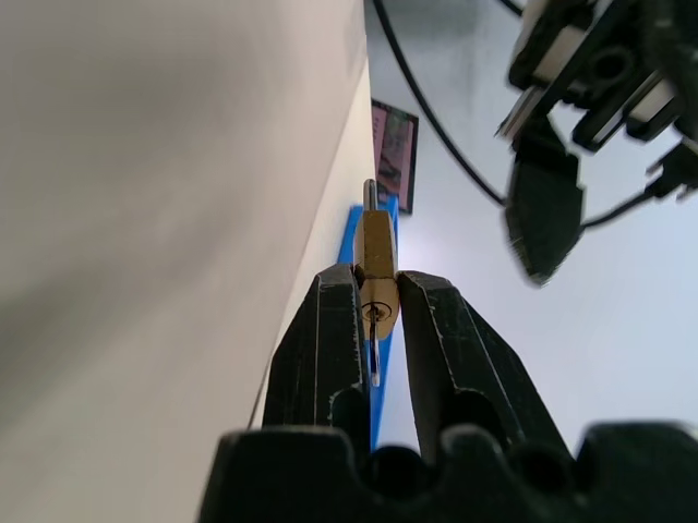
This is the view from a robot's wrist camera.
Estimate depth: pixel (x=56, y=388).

14.5 cm

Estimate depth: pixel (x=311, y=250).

40.0 cm

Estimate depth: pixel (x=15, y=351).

12.8 cm

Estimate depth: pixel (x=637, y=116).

15.3 cm

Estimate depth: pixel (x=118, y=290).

16.0 cm

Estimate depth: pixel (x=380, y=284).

10.4 cm

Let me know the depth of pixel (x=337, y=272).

9.9 cm

